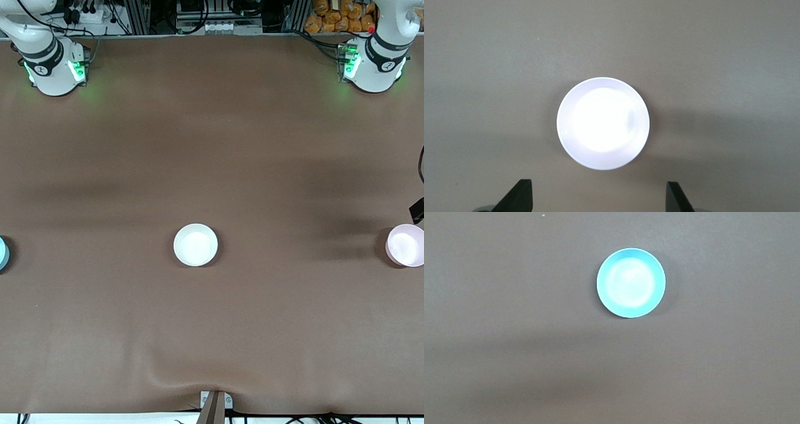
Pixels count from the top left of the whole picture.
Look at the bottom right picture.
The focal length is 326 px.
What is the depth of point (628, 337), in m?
0.628
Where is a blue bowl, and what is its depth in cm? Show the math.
Position in the image: (631, 284)
Edge pixels: (596, 283), (666, 283)
Size in the image = 666 - 596 = 70 px
Real size ~ 12.6 cm
Distance = focal length * real size / size in the image = 326 * 12.6 / 70 = 58.7 cm
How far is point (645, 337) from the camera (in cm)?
62.7
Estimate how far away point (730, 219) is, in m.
0.576
